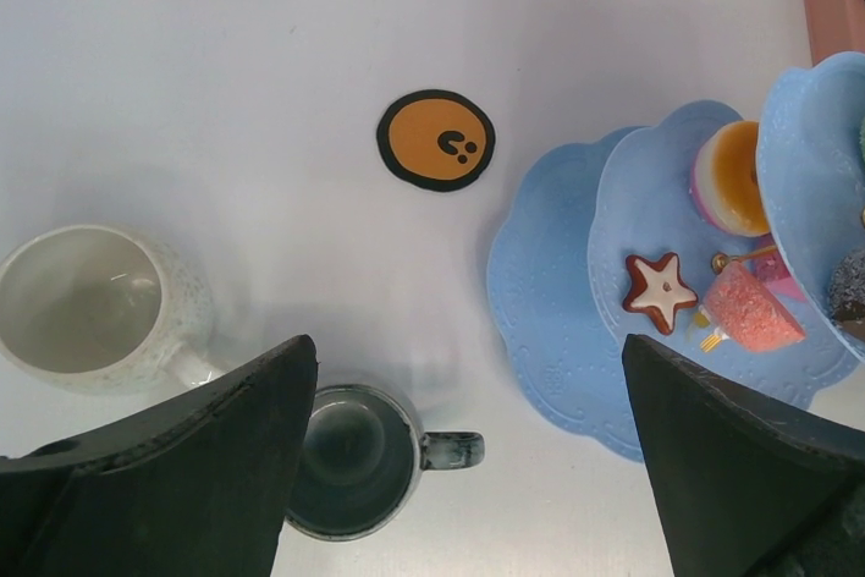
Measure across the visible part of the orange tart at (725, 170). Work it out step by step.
Physical size ≈ 6.3 cm
Endpoints: (721, 127), (733, 234)
Size in pixels = √((733 - 721)² + (234 - 127)²) = 108 px
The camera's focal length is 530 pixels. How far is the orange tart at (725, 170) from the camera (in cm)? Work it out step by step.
Distance from the camera = focal length × physical size / size in pixels = 530 × 6.3 / 108 = 30.9 cm
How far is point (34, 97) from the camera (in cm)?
33.8
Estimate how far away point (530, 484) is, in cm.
38.2
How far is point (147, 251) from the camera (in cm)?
26.4
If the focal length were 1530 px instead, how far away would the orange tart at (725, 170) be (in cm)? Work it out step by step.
Distance from the camera = focal length × physical size / size in pixels = 1530 × 6.3 / 108 = 89.2 cm
